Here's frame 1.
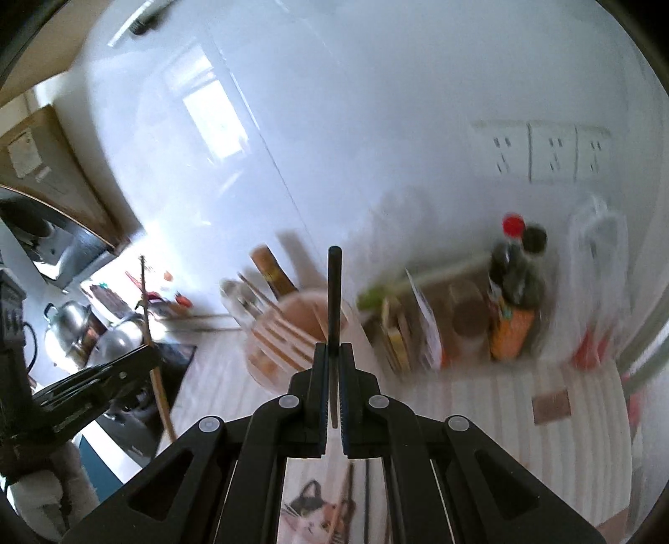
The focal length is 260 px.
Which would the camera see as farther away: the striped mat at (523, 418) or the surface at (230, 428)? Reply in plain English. Between the striped mat at (523, 418) and the surface at (230, 428), the one lying at greater depth is the striped mat at (523, 418).
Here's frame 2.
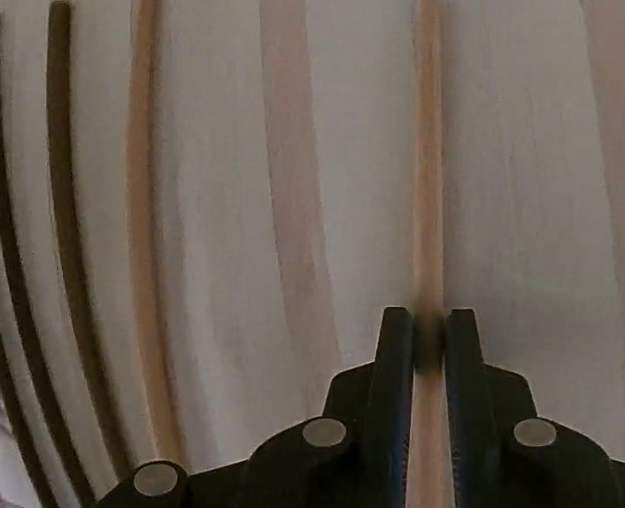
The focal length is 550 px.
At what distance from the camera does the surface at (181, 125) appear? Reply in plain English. Along the camera's viewing axis, the surface at (181, 125) is 15.3 cm out.
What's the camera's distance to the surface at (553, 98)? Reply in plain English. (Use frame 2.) The z-distance from the camera to the surface at (553, 98) is 11.7 cm.
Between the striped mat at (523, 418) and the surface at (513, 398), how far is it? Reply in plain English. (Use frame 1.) The distance from the surface at (513, 398) to the striped mat at (523, 418) is 3.8 cm.
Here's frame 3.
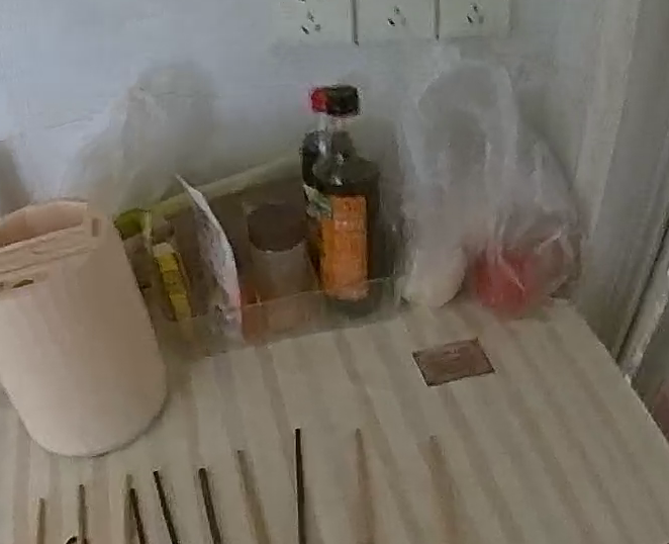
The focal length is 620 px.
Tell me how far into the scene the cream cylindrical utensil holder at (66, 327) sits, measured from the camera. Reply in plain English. In camera coordinates, the cream cylindrical utensil holder at (66, 327) has a depth of 46.0 cm.
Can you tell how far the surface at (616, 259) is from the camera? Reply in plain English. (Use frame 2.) The distance between the lens and the surface at (616, 259) is 11.7 cm.
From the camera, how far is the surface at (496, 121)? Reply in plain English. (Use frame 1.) From where the picture was taken, the surface at (496, 121) is about 20.4 cm away.
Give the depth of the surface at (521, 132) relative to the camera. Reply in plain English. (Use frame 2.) From where the picture was taken, the surface at (521, 132) is about 12.1 cm away.
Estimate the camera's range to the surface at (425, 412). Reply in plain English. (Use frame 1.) The camera is separated from the surface at (425, 412) by 34.3 cm.
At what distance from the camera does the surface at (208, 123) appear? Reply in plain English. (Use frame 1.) Along the camera's viewing axis, the surface at (208, 123) is 26.2 cm out.
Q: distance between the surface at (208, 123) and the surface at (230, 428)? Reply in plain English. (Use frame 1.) Between the surface at (208, 123) and the surface at (230, 428), the distance is 34.7 cm.
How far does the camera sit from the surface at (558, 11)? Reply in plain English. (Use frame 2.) In camera coordinates, the surface at (558, 11) has a depth of 11.4 cm.
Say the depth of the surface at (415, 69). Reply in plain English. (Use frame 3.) In camera coordinates, the surface at (415, 69) has a depth of 66.3 cm.
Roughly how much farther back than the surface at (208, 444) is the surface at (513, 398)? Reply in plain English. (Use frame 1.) Relative to the camera, the surface at (513, 398) is deeper than the surface at (208, 444) by 24.4 cm.
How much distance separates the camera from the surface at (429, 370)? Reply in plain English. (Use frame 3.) The camera is separated from the surface at (429, 370) by 61.7 cm.
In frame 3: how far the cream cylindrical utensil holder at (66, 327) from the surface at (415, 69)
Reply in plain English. As the crow flies, the cream cylindrical utensil holder at (66, 327) to the surface at (415, 69) is 44.6 cm.
